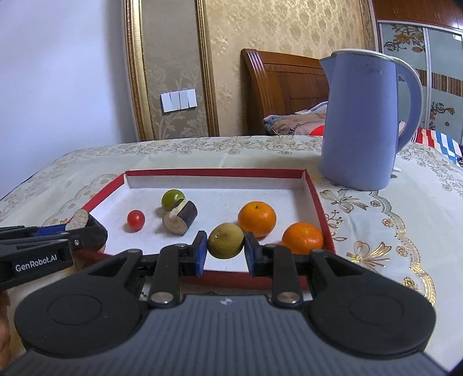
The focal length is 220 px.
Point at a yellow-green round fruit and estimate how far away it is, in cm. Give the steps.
Location: (226, 241)
Opposite edges: (225, 222), (225, 259)
Size in pixels = 259 - 222 = 37 px
Real size ≈ 2.4 cm
Depth = focal length × real size / size in pixels = 220 × 2.4 / 37 = 14.3 cm
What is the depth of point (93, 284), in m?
0.06
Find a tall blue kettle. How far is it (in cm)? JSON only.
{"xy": [359, 121], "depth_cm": 28.6}
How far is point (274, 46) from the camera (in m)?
1.20
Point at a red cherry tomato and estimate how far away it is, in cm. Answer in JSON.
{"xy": [135, 219], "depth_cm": 26.7}
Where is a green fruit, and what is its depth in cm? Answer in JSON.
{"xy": [173, 200], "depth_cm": 28.9}
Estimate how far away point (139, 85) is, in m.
0.83
